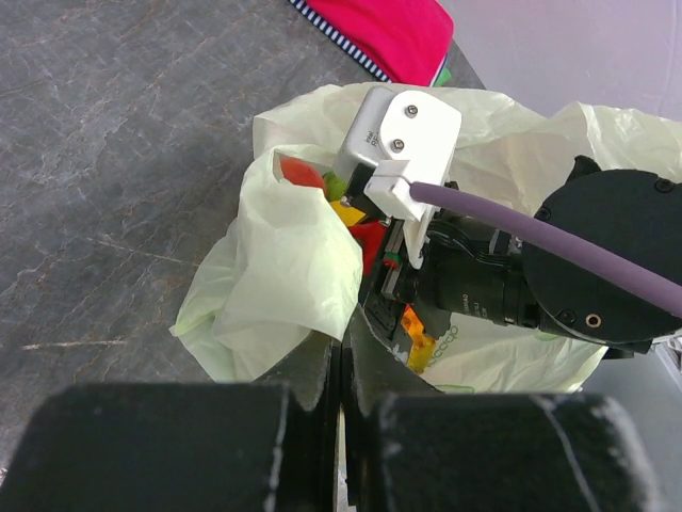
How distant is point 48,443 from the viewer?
1.22 inches

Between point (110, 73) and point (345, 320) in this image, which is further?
point (110, 73)

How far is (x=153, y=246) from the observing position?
0.370 m

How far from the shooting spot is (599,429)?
0.105 ft

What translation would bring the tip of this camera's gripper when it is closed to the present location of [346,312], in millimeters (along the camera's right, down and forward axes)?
(2, -2, -23)

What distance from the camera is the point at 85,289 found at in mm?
333

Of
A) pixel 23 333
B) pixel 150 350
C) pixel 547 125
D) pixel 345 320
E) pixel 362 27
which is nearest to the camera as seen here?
pixel 345 320

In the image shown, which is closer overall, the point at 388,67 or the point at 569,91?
the point at 388,67

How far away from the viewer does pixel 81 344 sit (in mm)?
322

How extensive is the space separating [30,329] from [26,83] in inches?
8.11

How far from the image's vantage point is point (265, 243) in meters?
0.147

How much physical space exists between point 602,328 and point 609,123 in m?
0.131

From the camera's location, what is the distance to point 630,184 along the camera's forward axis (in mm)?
135

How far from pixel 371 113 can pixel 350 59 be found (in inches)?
17.67

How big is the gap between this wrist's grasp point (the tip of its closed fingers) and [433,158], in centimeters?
7.5

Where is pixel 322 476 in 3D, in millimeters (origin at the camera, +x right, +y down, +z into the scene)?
(-4, 32, 62)

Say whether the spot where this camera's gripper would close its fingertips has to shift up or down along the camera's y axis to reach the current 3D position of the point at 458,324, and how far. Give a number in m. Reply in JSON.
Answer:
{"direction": "down", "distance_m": 0.042}

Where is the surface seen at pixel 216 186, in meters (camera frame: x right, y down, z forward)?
(-0.130, -0.071, 0.417)

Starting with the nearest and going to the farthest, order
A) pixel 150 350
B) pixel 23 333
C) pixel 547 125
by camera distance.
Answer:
pixel 547 125 → pixel 23 333 → pixel 150 350

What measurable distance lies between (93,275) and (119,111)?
0.514 ft

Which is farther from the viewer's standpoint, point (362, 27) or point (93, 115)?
point (362, 27)

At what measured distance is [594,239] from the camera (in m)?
0.137

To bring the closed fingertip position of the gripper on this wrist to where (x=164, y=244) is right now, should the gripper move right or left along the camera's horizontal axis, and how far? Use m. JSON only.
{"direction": "left", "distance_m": 0.163}

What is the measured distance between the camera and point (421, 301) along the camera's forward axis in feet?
0.760

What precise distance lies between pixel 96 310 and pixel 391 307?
251 mm

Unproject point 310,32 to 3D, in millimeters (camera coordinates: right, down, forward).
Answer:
(-48, -295, 543)

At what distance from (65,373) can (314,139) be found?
0.261 metres
